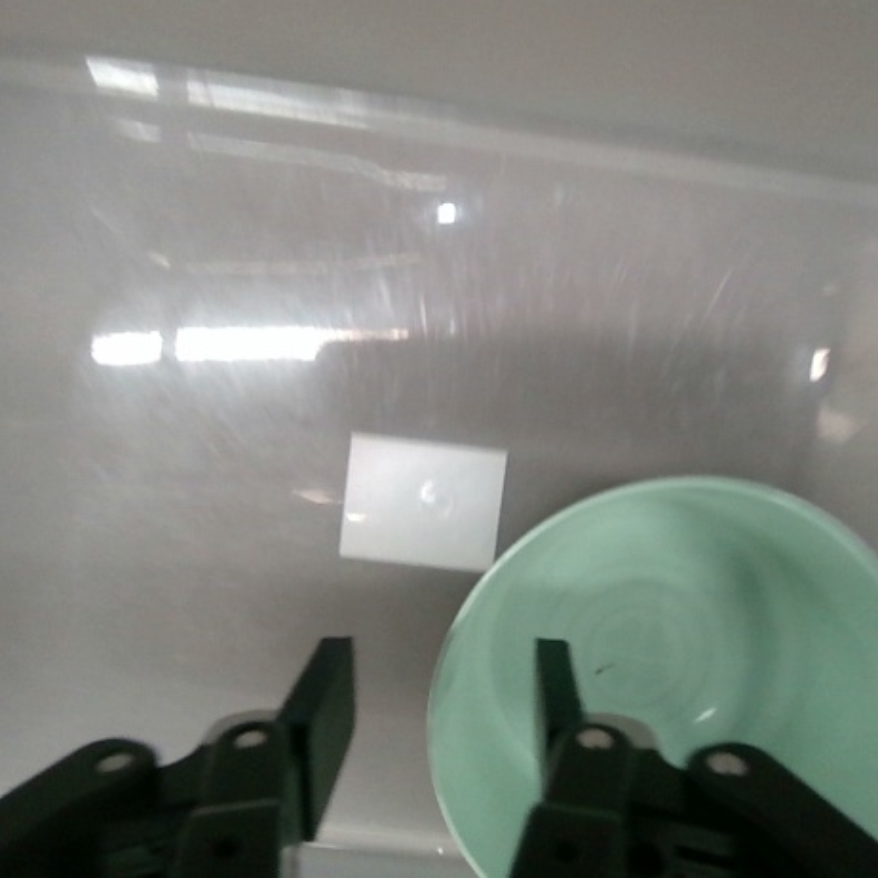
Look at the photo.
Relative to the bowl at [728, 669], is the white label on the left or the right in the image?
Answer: Left
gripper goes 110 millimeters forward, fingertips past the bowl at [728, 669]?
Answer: Yes
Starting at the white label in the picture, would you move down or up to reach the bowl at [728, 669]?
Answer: Down
